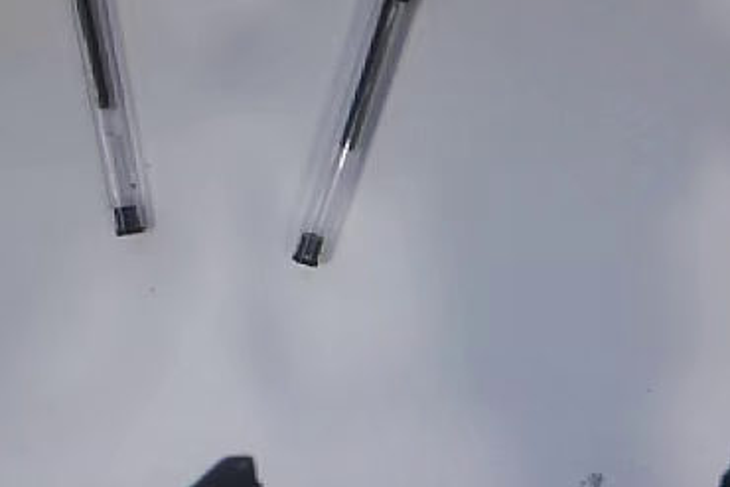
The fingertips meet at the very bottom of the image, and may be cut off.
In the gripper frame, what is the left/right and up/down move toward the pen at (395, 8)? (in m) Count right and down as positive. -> [-0.022, -0.028]
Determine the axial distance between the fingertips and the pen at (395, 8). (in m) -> 0.191
